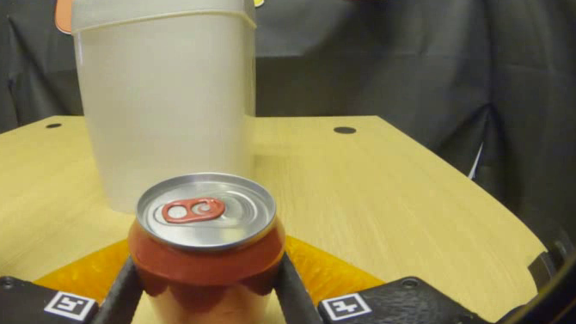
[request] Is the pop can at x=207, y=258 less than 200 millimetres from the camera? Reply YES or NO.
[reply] YES.
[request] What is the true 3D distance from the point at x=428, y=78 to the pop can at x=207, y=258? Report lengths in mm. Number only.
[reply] 864
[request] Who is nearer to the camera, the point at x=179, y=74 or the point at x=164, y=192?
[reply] point at x=164, y=192
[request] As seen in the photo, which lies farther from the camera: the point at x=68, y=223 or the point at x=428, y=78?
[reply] point at x=428, y=78
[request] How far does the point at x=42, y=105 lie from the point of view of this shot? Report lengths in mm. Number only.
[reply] 747
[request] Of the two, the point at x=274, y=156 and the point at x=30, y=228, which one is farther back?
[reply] point at x=274, y=156
